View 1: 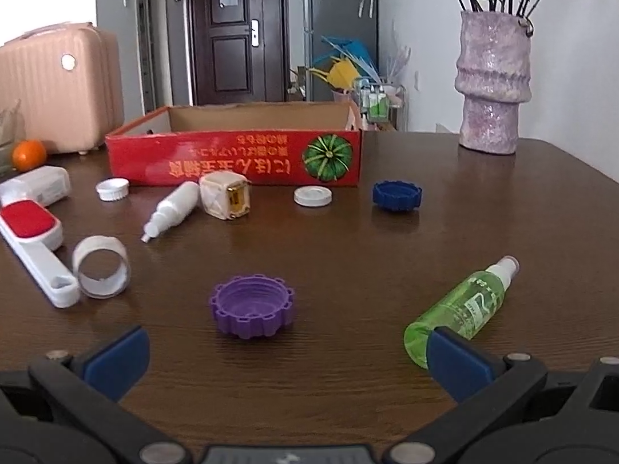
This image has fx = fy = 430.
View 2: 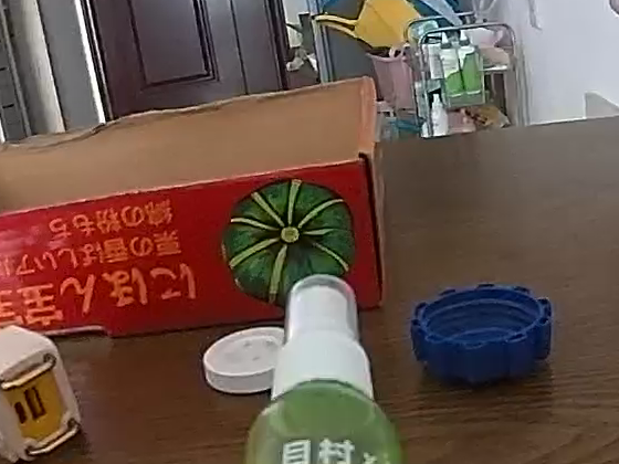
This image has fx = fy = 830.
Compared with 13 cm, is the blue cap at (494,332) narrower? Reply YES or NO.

YES.

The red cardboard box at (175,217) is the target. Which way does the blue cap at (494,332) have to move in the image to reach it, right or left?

Left.

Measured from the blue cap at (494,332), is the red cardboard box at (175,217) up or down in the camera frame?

Up.

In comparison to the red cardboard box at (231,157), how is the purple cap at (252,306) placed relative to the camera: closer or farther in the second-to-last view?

Closer.

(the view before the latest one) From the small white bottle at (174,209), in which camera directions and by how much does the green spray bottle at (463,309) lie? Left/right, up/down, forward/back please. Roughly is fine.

Right by 22 cm, down by 7 cm and back by 17 cm.

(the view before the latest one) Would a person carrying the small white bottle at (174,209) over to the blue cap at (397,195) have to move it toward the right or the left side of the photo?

Right.

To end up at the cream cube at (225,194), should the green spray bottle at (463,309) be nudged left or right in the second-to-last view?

Left.

